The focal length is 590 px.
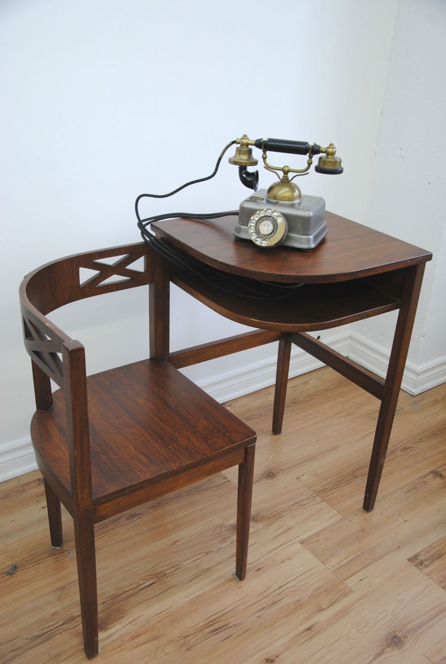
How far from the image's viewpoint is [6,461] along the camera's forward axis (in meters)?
1.76

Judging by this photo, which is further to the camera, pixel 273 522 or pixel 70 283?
pixel 273 522

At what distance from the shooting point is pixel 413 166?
6.94 feet

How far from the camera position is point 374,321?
244 centimetres

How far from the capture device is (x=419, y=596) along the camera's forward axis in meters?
1.46

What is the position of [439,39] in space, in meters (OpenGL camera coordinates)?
(0.71, 0.96, -1.94)

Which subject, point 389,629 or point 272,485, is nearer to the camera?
point 389,629

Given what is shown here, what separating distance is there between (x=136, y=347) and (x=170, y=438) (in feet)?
2.17

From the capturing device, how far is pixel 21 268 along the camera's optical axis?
1571 mm

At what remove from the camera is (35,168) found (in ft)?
4.90

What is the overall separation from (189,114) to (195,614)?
1.33m

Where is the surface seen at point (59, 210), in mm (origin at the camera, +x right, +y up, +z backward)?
(-438, 325, -1575)

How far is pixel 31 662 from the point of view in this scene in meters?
1.28

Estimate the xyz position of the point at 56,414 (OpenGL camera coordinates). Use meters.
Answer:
(-0.37, -0.19, -1.33)

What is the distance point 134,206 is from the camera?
163 centimetres

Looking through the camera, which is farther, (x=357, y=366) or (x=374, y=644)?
(x=357, y=366)

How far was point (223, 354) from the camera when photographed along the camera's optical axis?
5.51 ft

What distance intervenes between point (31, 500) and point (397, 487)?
1102 mm

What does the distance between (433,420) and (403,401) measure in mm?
147

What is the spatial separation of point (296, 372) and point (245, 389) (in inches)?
10.2

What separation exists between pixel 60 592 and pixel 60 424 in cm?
45
